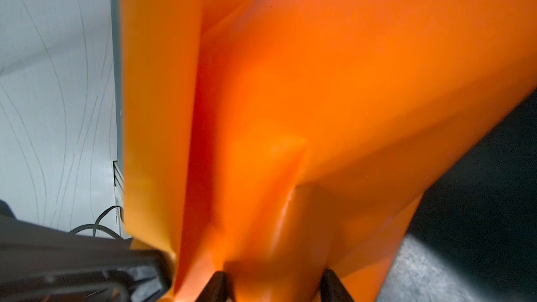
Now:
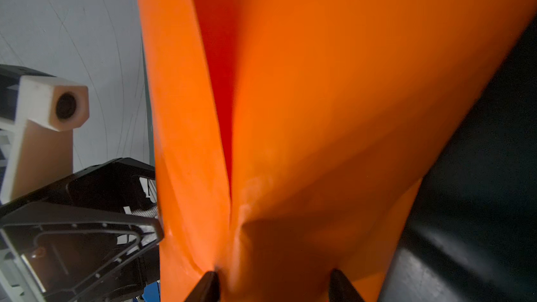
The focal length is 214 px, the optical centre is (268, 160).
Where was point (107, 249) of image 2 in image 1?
moved
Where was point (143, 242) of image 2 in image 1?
moved
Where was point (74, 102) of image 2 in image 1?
moved
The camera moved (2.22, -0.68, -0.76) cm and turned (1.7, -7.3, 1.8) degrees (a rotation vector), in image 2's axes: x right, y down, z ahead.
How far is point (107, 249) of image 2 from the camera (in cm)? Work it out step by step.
In image 1: it moved, so can't triangulate
Estimated depth ≈ 16.0 cm
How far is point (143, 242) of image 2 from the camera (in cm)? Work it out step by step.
In image 1: it moved, so can't triangulate
Estimated depth ≈ 15.7 cm
